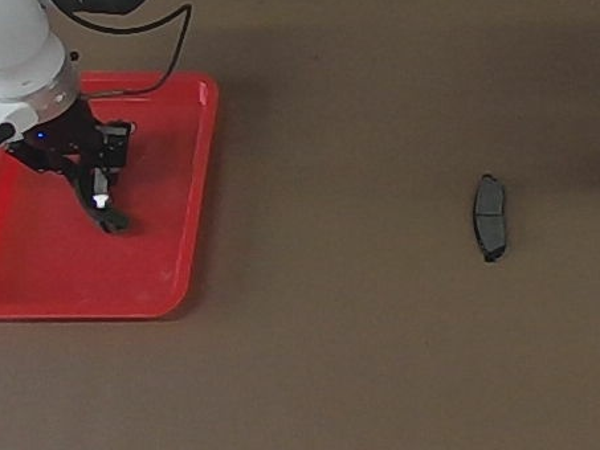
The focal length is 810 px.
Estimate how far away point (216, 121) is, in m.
1.035
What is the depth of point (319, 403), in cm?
85.5
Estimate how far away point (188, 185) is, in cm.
99.1
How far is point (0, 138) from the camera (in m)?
0.793
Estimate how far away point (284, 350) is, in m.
0.887
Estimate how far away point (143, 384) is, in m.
0.861
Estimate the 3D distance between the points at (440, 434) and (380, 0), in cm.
61.0
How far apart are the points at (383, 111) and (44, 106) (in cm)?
42.0
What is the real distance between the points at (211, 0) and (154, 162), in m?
0.278
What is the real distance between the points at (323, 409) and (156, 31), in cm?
58.0
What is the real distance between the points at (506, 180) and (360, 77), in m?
0.249
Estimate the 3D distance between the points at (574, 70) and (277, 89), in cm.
40.5
